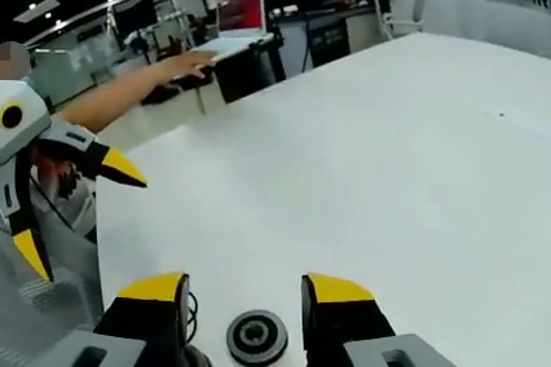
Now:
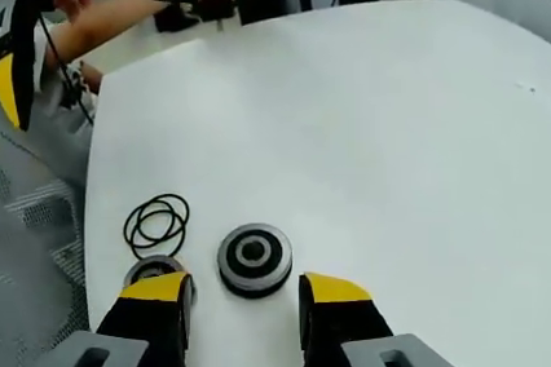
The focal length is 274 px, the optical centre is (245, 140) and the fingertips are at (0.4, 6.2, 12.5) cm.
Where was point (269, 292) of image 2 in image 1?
[272, 361]
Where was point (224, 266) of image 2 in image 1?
[232, 347]
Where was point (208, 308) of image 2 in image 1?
out of view
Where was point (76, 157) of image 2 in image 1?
[83, 250]
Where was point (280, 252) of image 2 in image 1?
[276, 332]
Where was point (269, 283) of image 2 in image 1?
[271, 355]
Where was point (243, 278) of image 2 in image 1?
[249, 354]
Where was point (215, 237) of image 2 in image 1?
[222, 325]
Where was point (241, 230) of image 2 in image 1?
[242, 317]
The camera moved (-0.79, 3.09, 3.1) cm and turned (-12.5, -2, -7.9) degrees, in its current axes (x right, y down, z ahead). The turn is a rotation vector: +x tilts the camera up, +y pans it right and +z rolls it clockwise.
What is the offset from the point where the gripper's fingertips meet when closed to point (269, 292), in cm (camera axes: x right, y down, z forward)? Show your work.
Match in image 1: (272, 361)
Lens distortion: too large to triangulate
Depth by eye ≈ 13.5 cm
Right of the camera ≈ 1.3 cm
Down from the camera ≈ 8.5 cm
Offset = (right, down, depth) - fingertips = (1.3, 8.5, 13.5) - (0.4, 6.2, 12.5) = (0.9, 2.3, 1.0) cm
Between the fingers? no
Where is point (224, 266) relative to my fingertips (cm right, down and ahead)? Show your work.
Match in image 1: (232, 347)
Lens distortion: too large to triangulate
Depth by eye ≈ 13.8 cm
Right of the camera ≈ -1.1 cm
Down from the camera ≈ 6.9 cm
Offset = (right, down, depth) - fingertips = (-1.1, 6.9, 13.8) - (0.4, 6.2, 12.5) = (-1.5, 0.7, 1.3) cm
Between the fingers? maybe
